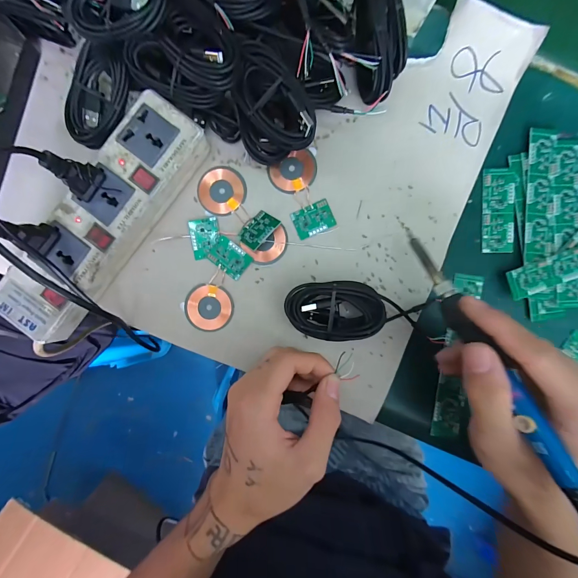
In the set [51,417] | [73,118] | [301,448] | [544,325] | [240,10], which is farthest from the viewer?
[51,417]

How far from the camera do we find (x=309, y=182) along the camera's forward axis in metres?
0.261

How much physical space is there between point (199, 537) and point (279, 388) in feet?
0.424

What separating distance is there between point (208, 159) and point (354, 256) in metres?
0.153

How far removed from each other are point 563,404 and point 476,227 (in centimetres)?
15.8

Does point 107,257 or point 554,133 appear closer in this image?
point 107,257

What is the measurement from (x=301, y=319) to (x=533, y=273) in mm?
205

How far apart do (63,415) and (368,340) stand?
3.778 feet

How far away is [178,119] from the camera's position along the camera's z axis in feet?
0.749

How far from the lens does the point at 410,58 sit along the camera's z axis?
27.2 cm

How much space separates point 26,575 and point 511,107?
973 millimetres

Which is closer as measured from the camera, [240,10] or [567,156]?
[240,10]

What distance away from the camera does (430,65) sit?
0.886 feet

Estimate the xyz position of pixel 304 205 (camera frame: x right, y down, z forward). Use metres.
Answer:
(0.012, -0.071, 0.261)

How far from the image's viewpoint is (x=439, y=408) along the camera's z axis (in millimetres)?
267

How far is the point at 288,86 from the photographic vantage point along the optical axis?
0.713 ft

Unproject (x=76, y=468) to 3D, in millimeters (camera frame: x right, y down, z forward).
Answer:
(-747, 629, 958)

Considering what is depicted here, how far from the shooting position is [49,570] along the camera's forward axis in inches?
19.45

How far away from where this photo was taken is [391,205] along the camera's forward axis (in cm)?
26.9

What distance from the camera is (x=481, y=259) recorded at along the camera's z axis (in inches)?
10.79

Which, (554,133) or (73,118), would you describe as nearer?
(73,118)

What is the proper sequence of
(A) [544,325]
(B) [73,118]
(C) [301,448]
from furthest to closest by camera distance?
1. (A) [544,325]
2. (B) [73,118]
3. (C) [301,448]

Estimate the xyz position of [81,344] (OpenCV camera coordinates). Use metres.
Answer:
(-0.349, 0.095, 0.471)
